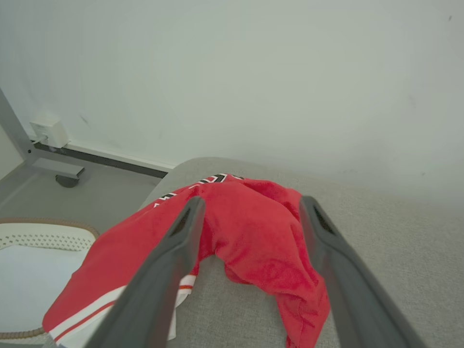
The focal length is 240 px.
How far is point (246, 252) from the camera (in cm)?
20.6
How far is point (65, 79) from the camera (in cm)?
65.3
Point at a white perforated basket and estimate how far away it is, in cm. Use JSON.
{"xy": [9, 239], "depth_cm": 51.6}
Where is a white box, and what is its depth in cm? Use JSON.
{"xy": [49, 133], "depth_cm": 74.7}
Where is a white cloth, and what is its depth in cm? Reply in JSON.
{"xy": [0, 285], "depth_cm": 47.8}
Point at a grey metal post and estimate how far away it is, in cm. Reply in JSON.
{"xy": [0, 111], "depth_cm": 60.0}
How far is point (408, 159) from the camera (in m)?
0.598
